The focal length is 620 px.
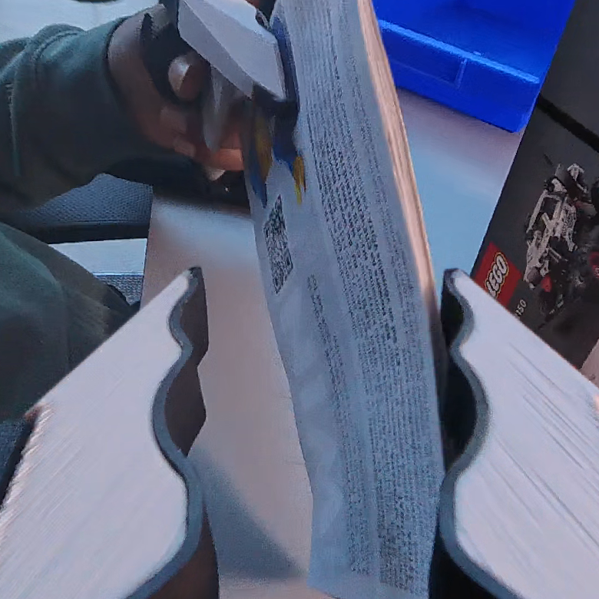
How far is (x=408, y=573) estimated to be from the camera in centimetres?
13.3

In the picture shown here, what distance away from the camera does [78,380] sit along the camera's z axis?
0.101m

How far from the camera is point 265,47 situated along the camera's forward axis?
20.6cm

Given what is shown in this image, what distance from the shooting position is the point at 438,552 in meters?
0.073

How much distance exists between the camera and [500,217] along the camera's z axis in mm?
331

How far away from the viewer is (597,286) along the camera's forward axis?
0.281 metres

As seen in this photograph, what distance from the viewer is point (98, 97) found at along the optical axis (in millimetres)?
338
